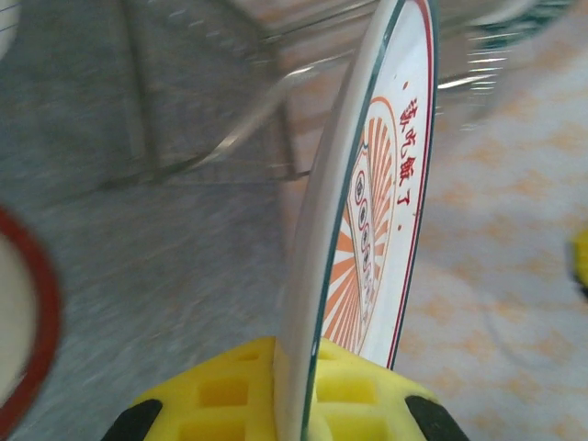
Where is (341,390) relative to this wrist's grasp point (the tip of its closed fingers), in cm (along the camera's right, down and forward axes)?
(0.9, -0.1, -2.1)

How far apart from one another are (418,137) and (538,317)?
634mm

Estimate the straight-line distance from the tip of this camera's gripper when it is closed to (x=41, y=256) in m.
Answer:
0.275

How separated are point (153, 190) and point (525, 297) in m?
0.646

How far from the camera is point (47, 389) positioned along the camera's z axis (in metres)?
0.308

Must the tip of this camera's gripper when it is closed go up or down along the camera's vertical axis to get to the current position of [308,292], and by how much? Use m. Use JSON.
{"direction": "up", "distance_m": 0.022}

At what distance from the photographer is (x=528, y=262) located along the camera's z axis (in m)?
0.639

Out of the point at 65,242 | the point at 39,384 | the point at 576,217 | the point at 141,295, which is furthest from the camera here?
the point at 576,217

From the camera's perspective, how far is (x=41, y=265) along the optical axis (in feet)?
0.936

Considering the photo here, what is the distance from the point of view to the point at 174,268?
462mm

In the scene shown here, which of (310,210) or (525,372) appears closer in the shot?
(310,210)

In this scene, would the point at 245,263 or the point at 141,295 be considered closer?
the point at 141,295

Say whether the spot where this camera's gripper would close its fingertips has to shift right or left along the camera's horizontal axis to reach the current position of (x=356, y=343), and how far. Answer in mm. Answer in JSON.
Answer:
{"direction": "right", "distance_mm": 29}

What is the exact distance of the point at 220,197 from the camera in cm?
57.4

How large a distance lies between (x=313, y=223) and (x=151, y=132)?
441 mm

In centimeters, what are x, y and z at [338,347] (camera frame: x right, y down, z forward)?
(1.1, 2.9, 8.4)

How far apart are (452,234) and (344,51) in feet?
1.458

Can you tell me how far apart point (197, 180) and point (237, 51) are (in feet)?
0.830

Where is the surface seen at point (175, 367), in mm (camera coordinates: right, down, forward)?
(-141, 180, 442)

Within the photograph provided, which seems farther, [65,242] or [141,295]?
[141,295]

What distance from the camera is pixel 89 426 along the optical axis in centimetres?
33.8

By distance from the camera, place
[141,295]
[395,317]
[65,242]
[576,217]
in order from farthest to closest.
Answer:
[576,217], [141,295], [65,242], [395,317]

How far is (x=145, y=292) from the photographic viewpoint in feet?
1.365

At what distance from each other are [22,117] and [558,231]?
0.772m

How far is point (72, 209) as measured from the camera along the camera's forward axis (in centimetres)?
34.8

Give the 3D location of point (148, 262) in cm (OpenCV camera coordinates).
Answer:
(-16.7, 4.8, 42.6)

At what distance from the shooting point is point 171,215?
1.537ft
